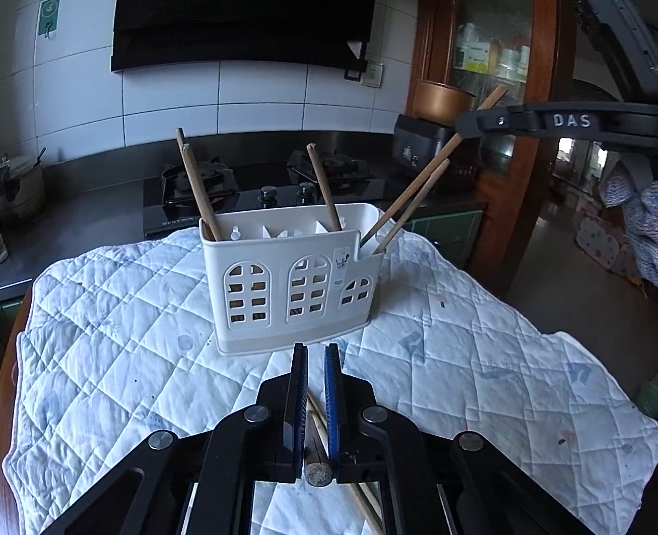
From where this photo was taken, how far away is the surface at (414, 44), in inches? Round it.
43 in
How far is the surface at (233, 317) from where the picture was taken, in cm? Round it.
30 cm
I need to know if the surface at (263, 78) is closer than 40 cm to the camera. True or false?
false
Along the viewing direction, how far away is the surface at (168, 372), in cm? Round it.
29 cm
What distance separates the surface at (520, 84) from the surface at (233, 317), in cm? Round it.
122 cm
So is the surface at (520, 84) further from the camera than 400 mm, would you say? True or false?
true
